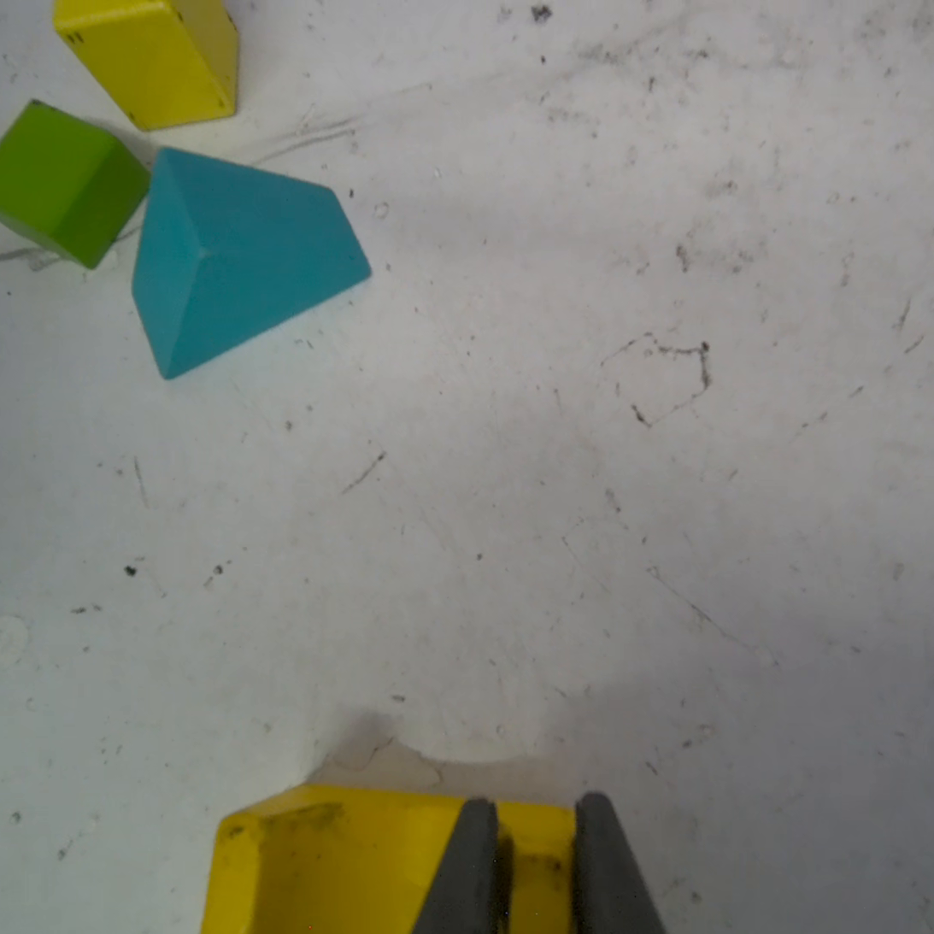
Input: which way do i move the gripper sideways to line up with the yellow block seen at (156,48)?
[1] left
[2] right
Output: [1]
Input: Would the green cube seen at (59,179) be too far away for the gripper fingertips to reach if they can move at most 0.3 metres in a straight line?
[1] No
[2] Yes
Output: [1]
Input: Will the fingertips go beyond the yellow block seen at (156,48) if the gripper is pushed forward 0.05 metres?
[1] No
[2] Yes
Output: [1]
